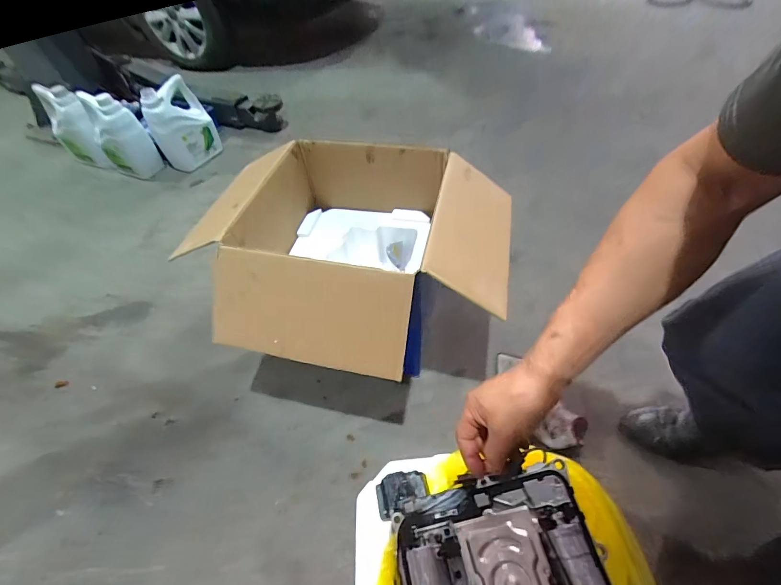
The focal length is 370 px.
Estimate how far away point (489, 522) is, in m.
0.345
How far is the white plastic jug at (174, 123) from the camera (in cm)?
137.6
